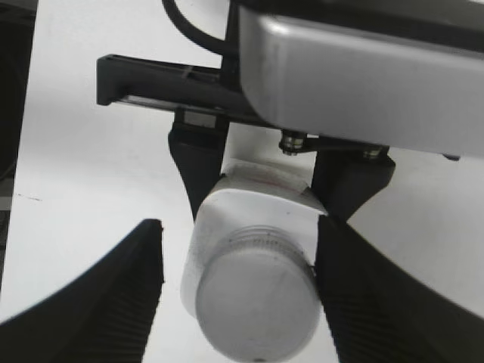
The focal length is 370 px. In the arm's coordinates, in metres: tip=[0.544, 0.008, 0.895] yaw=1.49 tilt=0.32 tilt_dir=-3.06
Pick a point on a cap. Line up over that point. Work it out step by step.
Cap: at (257, 305)
Spot straight below the gripper: (240, 245)
Error right in the image ≈ 0.006 m
Error up in the image ≈ -0.015 m
Image right, in the arm's axes = (cos(yaw), sin(yaw)) = (cos(1.49), sin(1.49)) = (0.081, 0.997)
Image up, in the arm's axes = (-sin(yaw), cos(yaw)) = (-0.997, 0.081)
Move = error right × image right + error up × image up = 0.006 × (0.081, 0.997) + (-0.015) × (-0.997, 0.081) = (0.015, 0.005) m
Target = tip + move = (0.544, 0.008) + (0.015, 0.005) = (0.559, 0.013) m
Length of the move = √(0.015² + 0.005²) = 0.016 m
Already lined up (within 0.02 m)? 0.016 < 0.02, so yes
